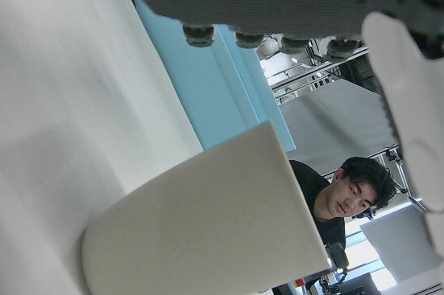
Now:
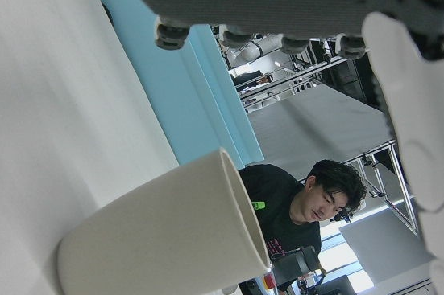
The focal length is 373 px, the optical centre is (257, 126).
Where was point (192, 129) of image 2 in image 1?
[218, 116]
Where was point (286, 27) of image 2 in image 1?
on the gripper
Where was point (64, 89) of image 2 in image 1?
[85, 65]
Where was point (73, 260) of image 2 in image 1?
[100, 252]
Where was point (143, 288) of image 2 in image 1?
[183, 286]
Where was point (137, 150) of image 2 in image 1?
[163, 137]
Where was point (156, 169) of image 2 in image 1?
[183, 158]
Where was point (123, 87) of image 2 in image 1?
[147, 70]
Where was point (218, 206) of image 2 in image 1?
[273, 186]
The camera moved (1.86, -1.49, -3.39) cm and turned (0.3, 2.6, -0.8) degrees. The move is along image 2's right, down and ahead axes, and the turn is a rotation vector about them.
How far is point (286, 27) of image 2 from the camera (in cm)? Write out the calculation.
Same point in image 1: it moves with the camera, so can't triangulate
Depth ~ 9.4 cm
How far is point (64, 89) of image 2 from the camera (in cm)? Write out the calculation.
Same point in image 1: (85, 65)
Lens distortion: small
Corrected for the turn = (85, 65) rotated by (-0.3, -2.6, 0.8) degrees = (65, 63)
Disparity in y = 63 - 89 = -26 px
Pixels from centre = 63 - 126 = -63 px
Depth = (focal length * move down - pixels from centre * move ahead) / disparity = (373 * (-1.49) - (-63) * (-3.39)) / (-26) = (-555.77 - 213.57) / (-26) = -769.34 / (-26) = 29.6 cm
